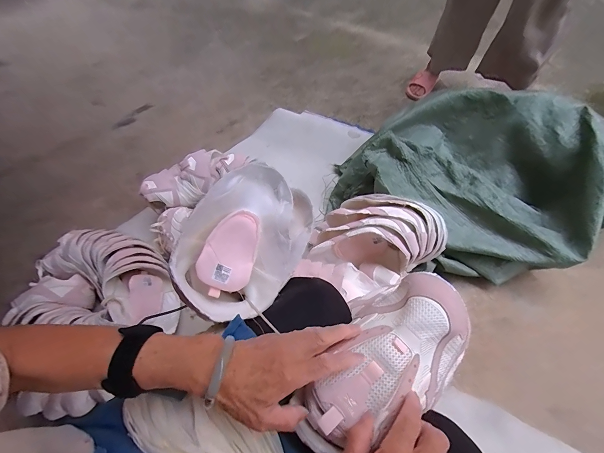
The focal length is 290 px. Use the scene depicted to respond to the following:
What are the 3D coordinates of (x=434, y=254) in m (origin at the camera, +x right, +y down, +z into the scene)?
(0.320, 0.068, 0.710)

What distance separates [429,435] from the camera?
0.862 ft

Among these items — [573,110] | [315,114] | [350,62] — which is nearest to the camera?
[573,110]

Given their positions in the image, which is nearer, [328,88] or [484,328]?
[484,328]

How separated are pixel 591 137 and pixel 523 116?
0.519ft

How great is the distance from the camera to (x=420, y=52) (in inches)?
57.79

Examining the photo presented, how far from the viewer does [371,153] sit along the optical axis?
0.861m

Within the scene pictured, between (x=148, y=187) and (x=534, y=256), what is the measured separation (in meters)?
1.052

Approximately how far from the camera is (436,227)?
0.672m

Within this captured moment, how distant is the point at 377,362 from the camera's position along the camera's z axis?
0.314m

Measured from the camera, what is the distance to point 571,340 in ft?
2.415

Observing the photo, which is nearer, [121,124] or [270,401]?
[270,401]

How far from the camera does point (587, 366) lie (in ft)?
2.296

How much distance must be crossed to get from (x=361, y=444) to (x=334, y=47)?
187.1 cm

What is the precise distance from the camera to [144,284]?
2.541 feet

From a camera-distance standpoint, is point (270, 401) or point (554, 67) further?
point (554, 67)

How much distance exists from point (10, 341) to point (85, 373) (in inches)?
3.18

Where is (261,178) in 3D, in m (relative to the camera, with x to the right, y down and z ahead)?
(-0.061, -0.072, 0.443)

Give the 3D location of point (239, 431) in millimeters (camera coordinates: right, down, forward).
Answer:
(-69, 225, 322)

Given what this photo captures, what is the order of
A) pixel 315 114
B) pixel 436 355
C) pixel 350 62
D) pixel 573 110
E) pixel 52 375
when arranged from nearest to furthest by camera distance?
1. pixel 52 375
2. pixel 436 355
3. pixel 573 110
4. pixel 315 114
5. pixel 350 62

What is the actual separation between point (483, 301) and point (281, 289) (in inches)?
26.14

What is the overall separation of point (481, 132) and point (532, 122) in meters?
0.120

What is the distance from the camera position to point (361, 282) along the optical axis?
694 millimetres
